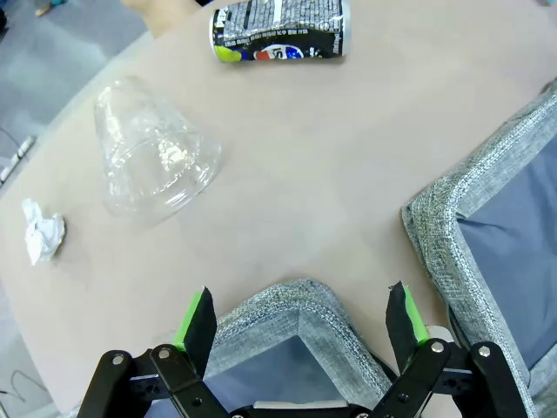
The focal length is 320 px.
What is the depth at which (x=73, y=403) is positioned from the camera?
26.3 centimetres

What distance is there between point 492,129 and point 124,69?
0.371 m

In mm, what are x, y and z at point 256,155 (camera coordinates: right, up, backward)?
(-20, 48, -255)

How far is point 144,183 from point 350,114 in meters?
0.190

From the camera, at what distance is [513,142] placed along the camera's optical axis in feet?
0.472

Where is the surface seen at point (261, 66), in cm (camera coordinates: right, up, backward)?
(-1.8, 13.2, -26.4)

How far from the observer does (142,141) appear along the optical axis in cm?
24.6

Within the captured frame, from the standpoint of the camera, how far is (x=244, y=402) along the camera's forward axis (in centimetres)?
22.7

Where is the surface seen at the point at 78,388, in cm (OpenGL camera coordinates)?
(-22.8, -19.7, -26.3)

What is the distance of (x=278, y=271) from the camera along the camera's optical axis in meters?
0.242

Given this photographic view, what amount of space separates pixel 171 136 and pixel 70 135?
14.6 cm

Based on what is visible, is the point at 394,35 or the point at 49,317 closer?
the point at 394,35

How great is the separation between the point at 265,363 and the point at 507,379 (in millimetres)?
192

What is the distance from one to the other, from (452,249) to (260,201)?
5.96 inches

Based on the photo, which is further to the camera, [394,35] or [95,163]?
[95,163]

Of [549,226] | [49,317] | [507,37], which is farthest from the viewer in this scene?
[49,317]

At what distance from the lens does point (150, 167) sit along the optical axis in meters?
0.268

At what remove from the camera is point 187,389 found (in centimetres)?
7.5

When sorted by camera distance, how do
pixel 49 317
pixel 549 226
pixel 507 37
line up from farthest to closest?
1. pixel 49 317
2. pixel 507 37
3. pixel 549 226

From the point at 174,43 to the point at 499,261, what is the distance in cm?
36.5

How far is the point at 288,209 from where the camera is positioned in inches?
9.69

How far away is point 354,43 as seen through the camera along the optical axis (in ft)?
0.828

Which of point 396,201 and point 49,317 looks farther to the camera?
point 49,317
